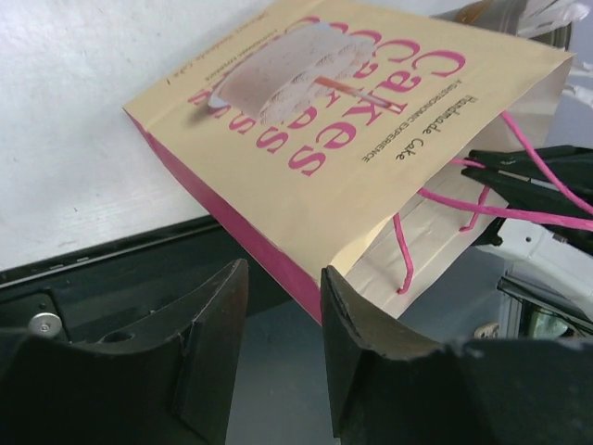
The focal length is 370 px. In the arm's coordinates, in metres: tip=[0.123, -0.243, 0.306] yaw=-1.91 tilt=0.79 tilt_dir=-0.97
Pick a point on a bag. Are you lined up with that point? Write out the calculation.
Bag: at (306, 129)
Going straight down, the gripper lands at: (155, 177)
Error right in the image ≈ 0.062 m
Error up in the image ≈ 0.054 m
Image right, in the arm's axes = (cos(yaw), sin(yaw)) = (cos(-1.91), sin(-1.91)) = (-0.333, -0.943)
Image up, in the arm's axes = (-sin(yaw), cos(yaw)) = (0.943, -0.333)
Move = error right × image right + error up × image up = 0.062 × (-0.333, -0.943) + 0.054 × (0.943, -0.333) = (0.030, -0.076) m
New position = tip + move = (0.123, -0.243) + (0.030, -0.076) = (0.153, -0.319) m
Length of the move = √(0.030² + (-0.076)²) = 0.082 m
Lined up (within 0.02 m)? 0.082 ≥ 0.02, so no
